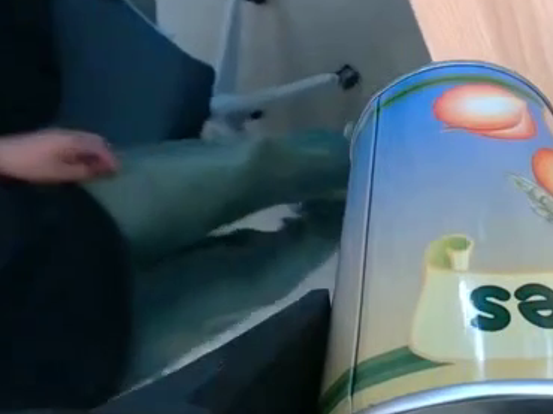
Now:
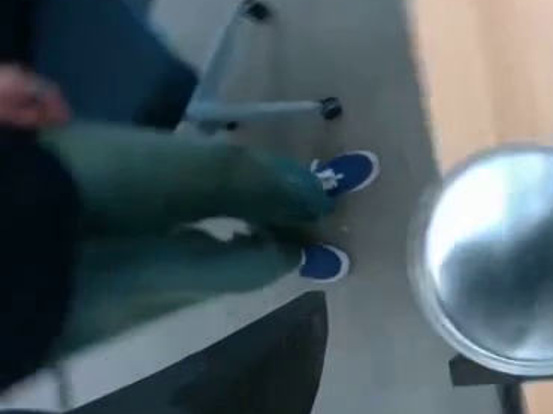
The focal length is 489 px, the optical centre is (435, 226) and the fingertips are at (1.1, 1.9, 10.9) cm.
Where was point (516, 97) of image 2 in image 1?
[513, 14]
